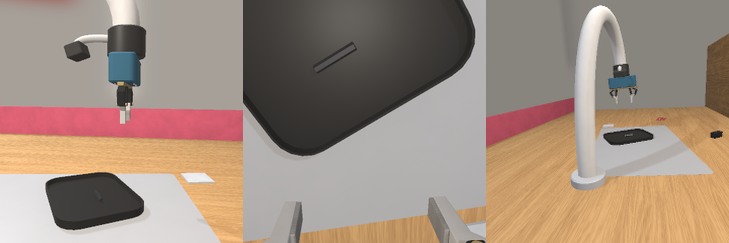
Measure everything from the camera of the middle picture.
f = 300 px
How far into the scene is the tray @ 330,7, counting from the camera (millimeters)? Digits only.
243
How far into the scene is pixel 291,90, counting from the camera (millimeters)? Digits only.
267
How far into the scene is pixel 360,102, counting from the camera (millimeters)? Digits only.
273
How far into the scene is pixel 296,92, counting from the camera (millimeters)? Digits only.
267
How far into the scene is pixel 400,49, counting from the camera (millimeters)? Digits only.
257
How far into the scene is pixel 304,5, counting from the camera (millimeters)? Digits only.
242
